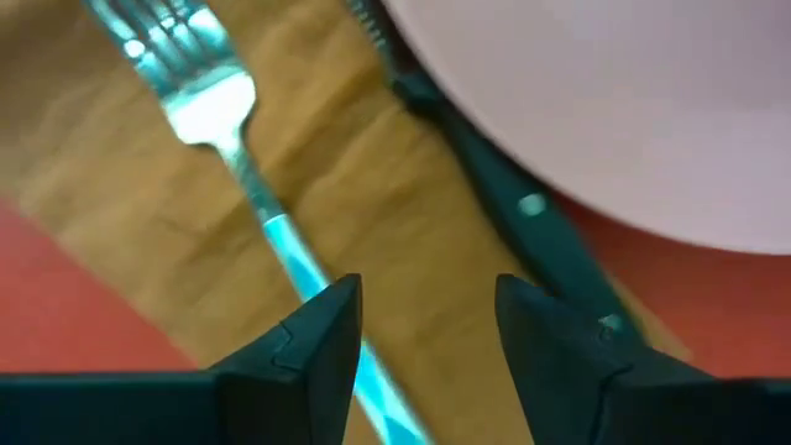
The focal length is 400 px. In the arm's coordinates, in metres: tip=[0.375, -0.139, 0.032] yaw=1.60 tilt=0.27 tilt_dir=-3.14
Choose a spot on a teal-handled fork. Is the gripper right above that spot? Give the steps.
Teal-handled fork: pixel (235, 136)
Where the gripper would land: (431, 284)
Gap right in the picture ~ -0.059 m
Gap up in the picture ~ 0.045 m
Picture right, in the arm's axes = (cos(yaw), sin(yaw)) = (cos(1.60), sin(1.60)) = (-0.029, 1.000)
Picture up, in the arm's axes = (-sin(yaw), cos(yaw)) = (-1.000, -0.029)
Move = gap right * picture right + gap up * picture up = -0.059 * (-0.029, 1.000) + 0.045 * (-1.000, -0.029) = (-0.043, -0.060) m
Target = tip + move = (0.375, -0.139) + (-0.043, -0.060) = (0.332, -0.199) m
Distance to move = sqrt((-0.043)**2 + (-0.060)**2) = 0.074 m
Lined up (within 0.02 m)? 0.074 >= 0.02, so no
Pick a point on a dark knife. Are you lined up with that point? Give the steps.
Dark knife: pixel (519, 210)
Where the gripper would land: (431, 284)
Gap right in the picture ~ 0.024 m
Gap up in the picture ~ 0.022 m
Picture right, in the arm's axes = (cos(yaw), sin(yaw)) = (cos(1.60), sin(1.60)) = (-0.029, 1.000)
Picture up, in the arm's axes = (-sin(yaw), cos(yaw)) = (-1.000, -0.029)
Move = gap right * picture right + gap up * picture up = 0.024 * (-0.029, 1.000) + 0.022 * (-1.000, -0.029) = (-0.023, 0.023) m
Target = tip + move = (0.375, -0.139) + (-0.023, 0.023) = (0.352, -0.116) m
Distance to move = sqrt((-0.023)**2 + 0.023**2) = 0.033 m
Lined up (within 0.02 m)? 0.033 >= 0.02, so no
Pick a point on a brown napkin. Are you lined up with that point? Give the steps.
Brown napkin: pixel (371, 186)
Where the gripper would land: (431, 284)
Gap right in the picture ~ -0.018 m
Gap up in the picture ~ 0.030 m
Picture right, in the arm's axes = (cos(yaw), sin(yaw)) = (cos(1.60), sin(1.60)) = (-0.029, 1.000)
Picture up, in the arm's axes = (-sin(yaw), cos(yaw)) = (-1.000, -0.029)
Move = gap right * picture right + gap up * picture up = -0.018 * (-0.029, 1.000) + 0.030 * (-1.000, -0.029) = (-0.029, -0.019) m
Target = tip + move = (0.375, -0.139) + (-0.029, -0.019) = (0.346, -0.158) m
Distance to move = sqrt((-0.029)**2 + (-0.019)**2) = 0.035 m
Lined up (within 0.02 m)? 0.035 >= 0.02, so no
